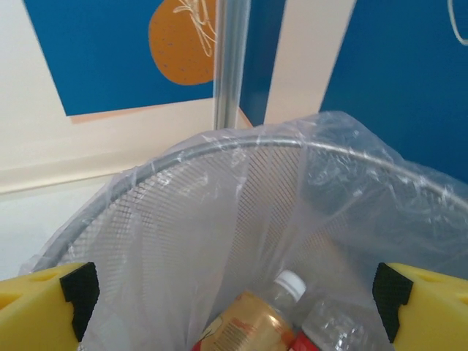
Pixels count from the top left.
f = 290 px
Distance of the bin located at <183, 220> from the lens?
about 195mm

Checking alignment with the bin located at <183, 220>: does the arm go left or right?
left

